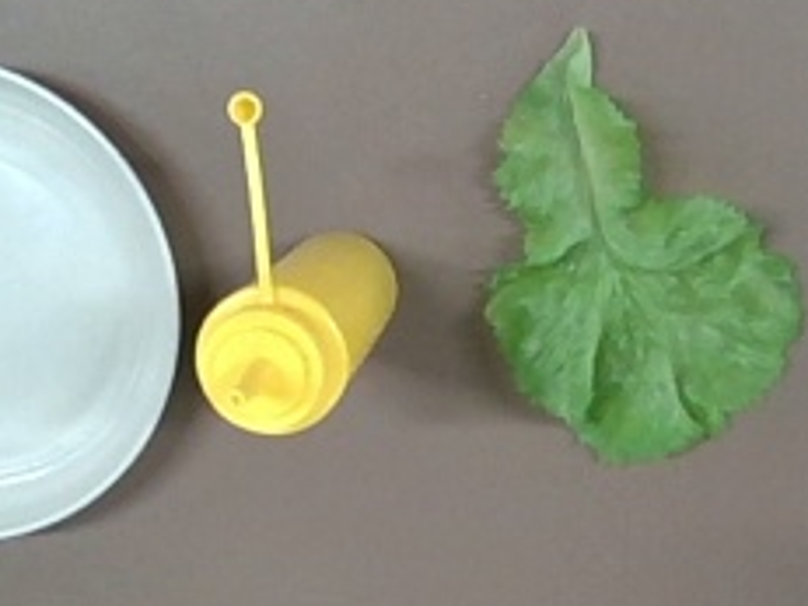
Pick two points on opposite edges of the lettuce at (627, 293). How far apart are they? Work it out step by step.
Physical size ≈ 14.1 cm
Edge pixels: (500, 151), (733, 412)
Apparent size = √((733 - 500)² + (412 - 151)²) = 350 px
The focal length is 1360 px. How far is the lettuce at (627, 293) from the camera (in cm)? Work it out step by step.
Depth = focal length · physical size / apparent size = 1360 · 14.1 / 350 = 54.8 cm
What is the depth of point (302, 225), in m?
0.55
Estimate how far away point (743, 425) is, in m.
0.56
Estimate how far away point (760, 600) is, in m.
0.58
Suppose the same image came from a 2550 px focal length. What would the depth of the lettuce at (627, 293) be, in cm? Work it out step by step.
Depth = focal length · physical size / apparent size = 2550 · 14.1 / 350 = 102.7 cm
